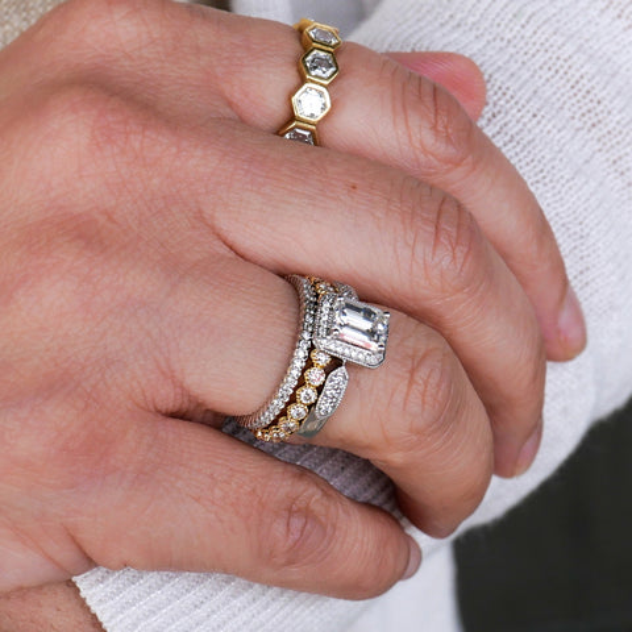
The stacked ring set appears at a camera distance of 171 millimeters.
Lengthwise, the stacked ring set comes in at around 21 millimeters.
